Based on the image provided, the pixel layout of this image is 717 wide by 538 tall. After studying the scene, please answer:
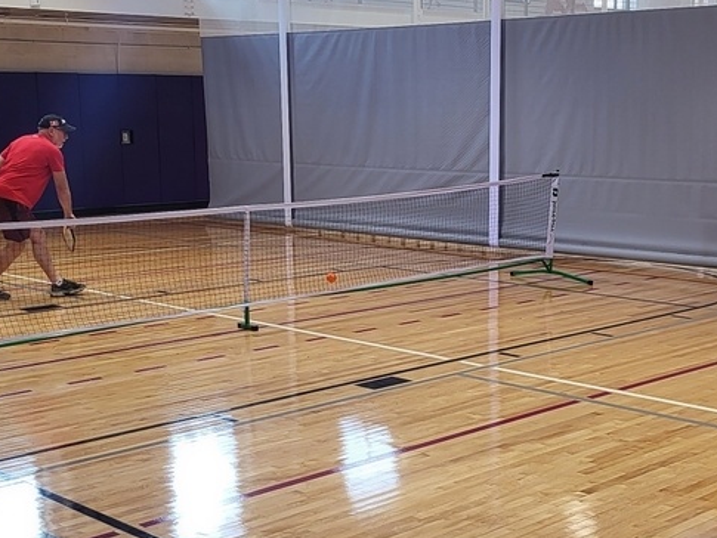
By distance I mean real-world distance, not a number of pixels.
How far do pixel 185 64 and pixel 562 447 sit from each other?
14.5 metres

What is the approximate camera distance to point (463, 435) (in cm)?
621

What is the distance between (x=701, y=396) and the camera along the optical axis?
6.88m

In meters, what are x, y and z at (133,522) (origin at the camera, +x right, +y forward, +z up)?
(-0.95, 5.03, -1.09)

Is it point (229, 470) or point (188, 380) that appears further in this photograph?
point (188, 380)

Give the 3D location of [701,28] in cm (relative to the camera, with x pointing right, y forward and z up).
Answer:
(359, 1207, 251)

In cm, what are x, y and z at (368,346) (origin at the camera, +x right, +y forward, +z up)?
(9, 870, -58)

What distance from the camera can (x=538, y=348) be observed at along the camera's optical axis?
8426 millimetres

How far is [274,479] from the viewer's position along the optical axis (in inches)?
219

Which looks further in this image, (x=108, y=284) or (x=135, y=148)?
(x=135, y=148)

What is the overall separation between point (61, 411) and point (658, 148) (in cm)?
784

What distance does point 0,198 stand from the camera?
10.5 metres

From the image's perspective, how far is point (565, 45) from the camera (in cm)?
1334

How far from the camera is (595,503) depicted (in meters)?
5.04

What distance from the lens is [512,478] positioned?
17.9 ft

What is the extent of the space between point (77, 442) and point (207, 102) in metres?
12.7

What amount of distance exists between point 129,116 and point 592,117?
328 inches

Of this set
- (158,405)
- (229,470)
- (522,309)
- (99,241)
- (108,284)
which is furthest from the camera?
(99,241)

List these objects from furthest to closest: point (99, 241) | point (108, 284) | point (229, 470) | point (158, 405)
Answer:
point (99, 241)
point (108, 284)
point (158, 405)
point (229, 470)

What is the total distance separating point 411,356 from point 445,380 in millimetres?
801

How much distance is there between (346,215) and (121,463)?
34.3 ft

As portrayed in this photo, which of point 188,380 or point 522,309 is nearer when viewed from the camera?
point 188,380

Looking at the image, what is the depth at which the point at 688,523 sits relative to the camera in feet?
15.5
